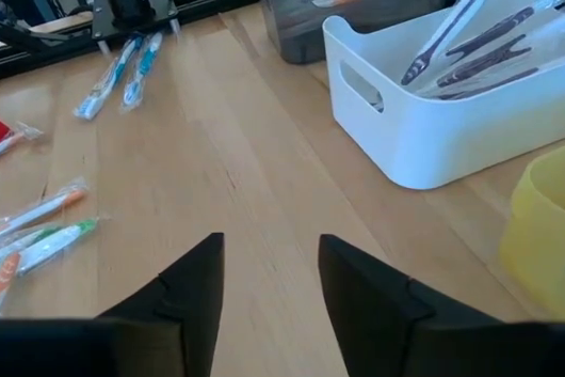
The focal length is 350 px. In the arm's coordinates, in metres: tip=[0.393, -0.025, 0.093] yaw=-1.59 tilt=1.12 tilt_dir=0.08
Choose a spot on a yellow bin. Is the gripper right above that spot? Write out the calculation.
Yellow bin: at (544, 240)
Where the gripper would land: (299, 360)
Offset right in the image ≈ 0.122 m
Offset up in the image ≈ 0.033 m
Image right, in the arm's axes = (cos(yaw), sin(yaw)) = (cos(-1.59), sin(-1.59)) = (-0.019, -1.000)
Image up, in the arm's axes = (-sin(yaw), cos(yaw)) = (1.000, -0.019)
Move = offset right * image right + offset up * image up = 0.122 * (-0.019, -1.000) + 0.033 * (1.000, -0.019) = (0.031, -0.123) m
Goal = tip + move = (0.393, -0.025) + (0.031, -0.123) = (0.424, -0.148) m
Length of the move = sqrt(0.031^2 + (-0.123)^2) = 0.127 m
Lined up (within 0.02 m)? 0.127 >= 0.02, so no
